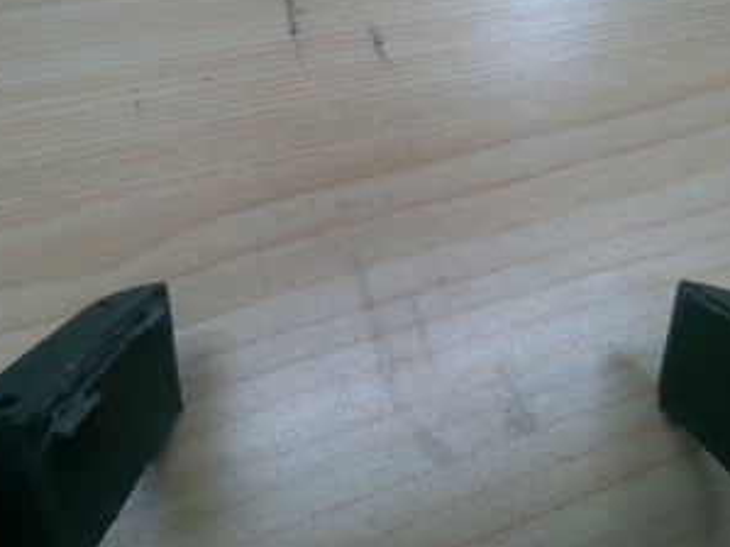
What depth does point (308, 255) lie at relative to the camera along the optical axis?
0.395 ft

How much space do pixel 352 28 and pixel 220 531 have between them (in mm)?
133

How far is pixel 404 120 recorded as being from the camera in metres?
0.137

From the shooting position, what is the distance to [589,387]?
10.8cm

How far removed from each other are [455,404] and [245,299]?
0.163 ft

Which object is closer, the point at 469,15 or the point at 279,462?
the point at 279,462

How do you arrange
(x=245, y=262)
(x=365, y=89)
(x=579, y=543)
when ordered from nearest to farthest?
(x=579, y=543), (x=245, y=262), (x=365, y=89)

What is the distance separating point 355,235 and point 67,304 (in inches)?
2.56

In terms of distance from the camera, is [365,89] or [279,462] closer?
[279,462]

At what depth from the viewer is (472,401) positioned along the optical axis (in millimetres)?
107

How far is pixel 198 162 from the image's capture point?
0.430 ft

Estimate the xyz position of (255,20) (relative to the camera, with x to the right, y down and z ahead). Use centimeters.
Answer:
(-3.2, -7.4, 15.4)

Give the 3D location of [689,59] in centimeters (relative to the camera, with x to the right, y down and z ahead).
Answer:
(9.1, -6.0, 14.7)

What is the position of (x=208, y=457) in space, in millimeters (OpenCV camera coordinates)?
(-30, 35, 101)

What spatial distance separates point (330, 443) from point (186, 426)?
1.11 inches

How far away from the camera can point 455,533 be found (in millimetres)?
96

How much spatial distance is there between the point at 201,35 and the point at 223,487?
12.2 centimetres

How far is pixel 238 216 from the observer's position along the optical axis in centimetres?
12.4

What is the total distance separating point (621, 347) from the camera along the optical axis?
11.2 cm

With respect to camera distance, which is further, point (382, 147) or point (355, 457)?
point (382, 147)

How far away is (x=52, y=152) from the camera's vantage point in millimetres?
132

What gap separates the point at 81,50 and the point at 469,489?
152 mm

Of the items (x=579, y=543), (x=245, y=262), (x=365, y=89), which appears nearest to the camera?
(x=579, y=543)
